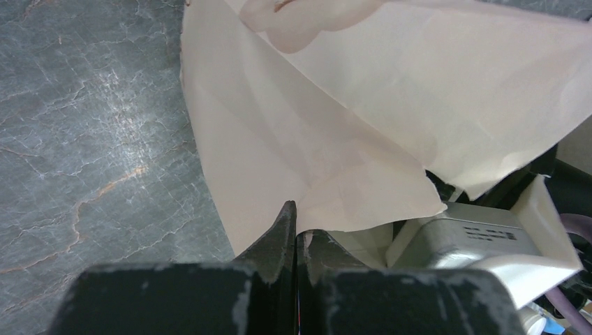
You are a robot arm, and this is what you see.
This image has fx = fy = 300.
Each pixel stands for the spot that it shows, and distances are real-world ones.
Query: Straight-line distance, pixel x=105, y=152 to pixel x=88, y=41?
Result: About 0.103m
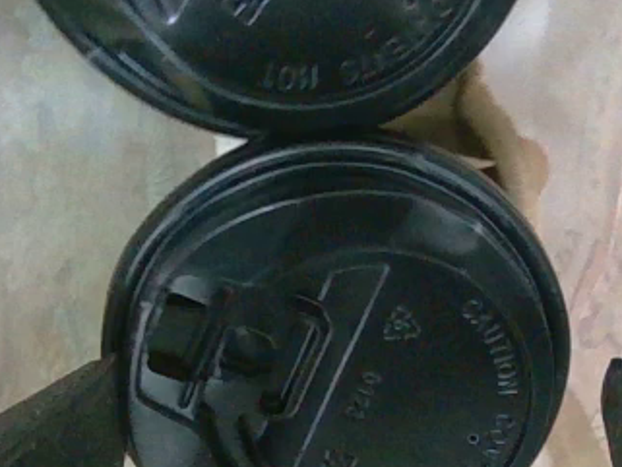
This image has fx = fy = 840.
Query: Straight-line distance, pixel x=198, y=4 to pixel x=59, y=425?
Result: About 0.063m
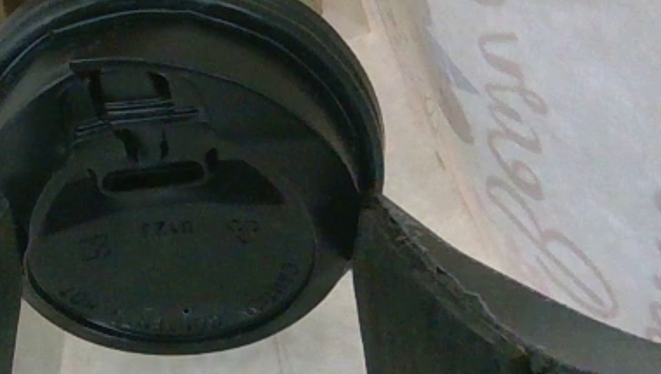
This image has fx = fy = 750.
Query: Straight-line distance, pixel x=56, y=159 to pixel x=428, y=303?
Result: About 0.068m
